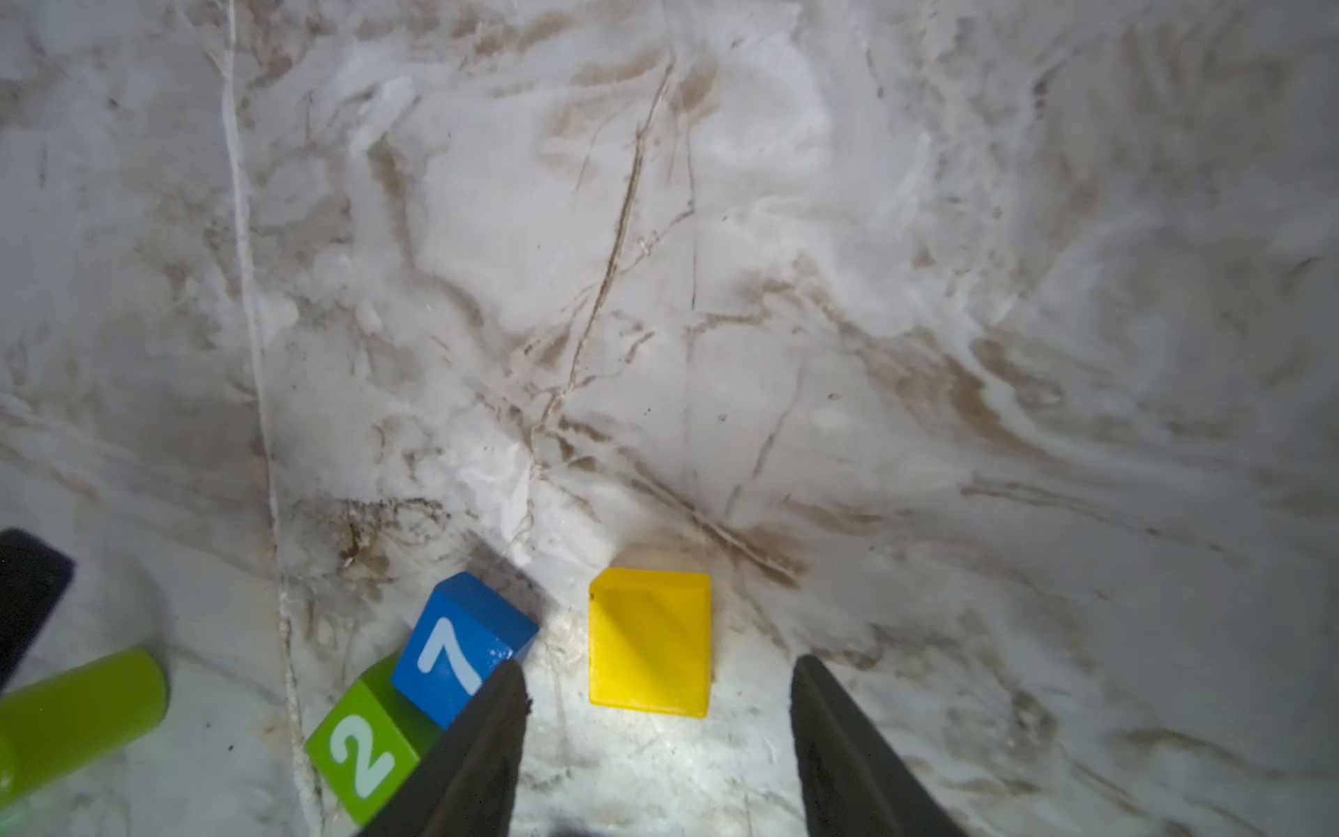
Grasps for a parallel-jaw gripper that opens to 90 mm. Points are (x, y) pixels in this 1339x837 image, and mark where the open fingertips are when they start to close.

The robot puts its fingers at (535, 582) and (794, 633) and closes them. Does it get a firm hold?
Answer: Yes

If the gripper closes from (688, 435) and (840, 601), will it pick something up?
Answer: No

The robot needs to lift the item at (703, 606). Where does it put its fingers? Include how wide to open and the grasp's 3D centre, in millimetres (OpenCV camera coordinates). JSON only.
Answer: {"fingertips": [[566, 619], [755, 638]], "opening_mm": 53, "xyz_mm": [-1, 55, 128]}

